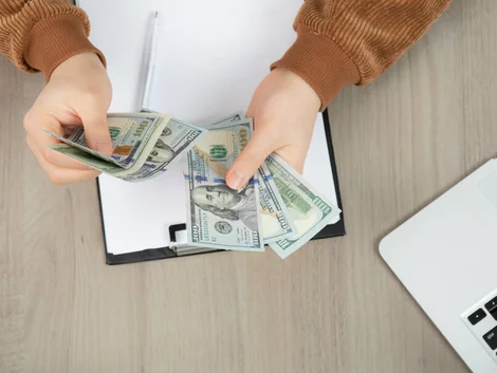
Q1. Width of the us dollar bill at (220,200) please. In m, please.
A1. 0.066 m

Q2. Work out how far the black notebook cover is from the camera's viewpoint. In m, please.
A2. 0.889 m

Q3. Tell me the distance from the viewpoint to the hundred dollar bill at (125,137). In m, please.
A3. 0.848 m

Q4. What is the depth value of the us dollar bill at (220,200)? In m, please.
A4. 0.871 m

